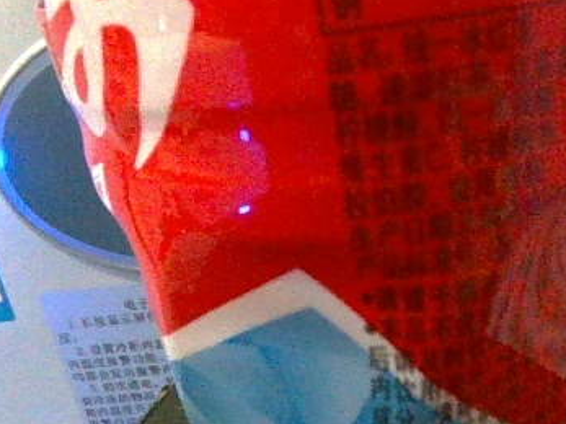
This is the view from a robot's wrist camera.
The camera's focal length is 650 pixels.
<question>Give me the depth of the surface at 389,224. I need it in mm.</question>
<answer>approximately 56 mm</answer>
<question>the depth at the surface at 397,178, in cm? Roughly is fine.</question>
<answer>approximately 5 cm</answer>
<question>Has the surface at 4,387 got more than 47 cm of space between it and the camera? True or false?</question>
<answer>false</answer>
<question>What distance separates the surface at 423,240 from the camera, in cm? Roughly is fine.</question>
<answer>approximately 6 cm</answer>
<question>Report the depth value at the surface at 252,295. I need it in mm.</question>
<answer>approximately 60 mm</answer>
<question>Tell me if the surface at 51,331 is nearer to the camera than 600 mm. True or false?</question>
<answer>true</answer>
